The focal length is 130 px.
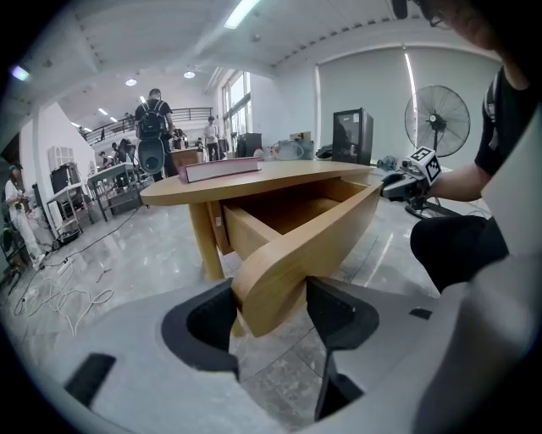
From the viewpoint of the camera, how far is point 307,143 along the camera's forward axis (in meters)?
2.220

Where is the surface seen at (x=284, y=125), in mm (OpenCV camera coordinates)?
(364, -2232, 2756)

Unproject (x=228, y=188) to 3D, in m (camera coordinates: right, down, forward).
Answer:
(-0.049, -0.032, 0.145)

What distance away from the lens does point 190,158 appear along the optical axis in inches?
71.72

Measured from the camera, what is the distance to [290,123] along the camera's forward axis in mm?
2604

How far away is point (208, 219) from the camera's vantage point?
0.215 m

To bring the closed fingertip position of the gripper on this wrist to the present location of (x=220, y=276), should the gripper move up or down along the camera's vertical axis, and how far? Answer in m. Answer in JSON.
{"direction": "down", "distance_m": 0.082}

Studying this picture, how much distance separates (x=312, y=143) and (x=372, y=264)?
2.469m

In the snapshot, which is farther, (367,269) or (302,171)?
(367,269)

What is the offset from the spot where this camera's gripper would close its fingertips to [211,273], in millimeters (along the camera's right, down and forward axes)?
(-133, 70, 134)

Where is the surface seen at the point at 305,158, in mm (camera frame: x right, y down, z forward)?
(679, -1112, 2306)

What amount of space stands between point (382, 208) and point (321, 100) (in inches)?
97.00

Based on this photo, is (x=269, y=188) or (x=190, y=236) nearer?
(x=269, y=188)

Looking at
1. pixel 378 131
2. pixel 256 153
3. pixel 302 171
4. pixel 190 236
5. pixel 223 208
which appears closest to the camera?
pixel 223 208

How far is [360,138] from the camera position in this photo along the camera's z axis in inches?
43.38

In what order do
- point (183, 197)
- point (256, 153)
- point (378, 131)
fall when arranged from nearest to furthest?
point (183, 197) → point (378, 131) → point (256, 153)

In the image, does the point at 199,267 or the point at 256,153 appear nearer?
the point at 199,267

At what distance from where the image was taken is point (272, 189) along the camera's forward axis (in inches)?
6.94

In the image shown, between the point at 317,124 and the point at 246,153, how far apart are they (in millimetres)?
1810

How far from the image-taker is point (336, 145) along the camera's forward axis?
138.7 centimetres

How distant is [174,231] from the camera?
923 millimetres

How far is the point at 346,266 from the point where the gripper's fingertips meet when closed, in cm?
61.6

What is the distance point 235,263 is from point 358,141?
1.664 meters

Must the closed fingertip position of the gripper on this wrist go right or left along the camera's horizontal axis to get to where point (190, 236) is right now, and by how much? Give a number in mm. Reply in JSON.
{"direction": "left", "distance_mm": 615}

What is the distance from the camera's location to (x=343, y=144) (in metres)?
1.313

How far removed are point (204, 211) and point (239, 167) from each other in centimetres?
11.2

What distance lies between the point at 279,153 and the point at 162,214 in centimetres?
227.8
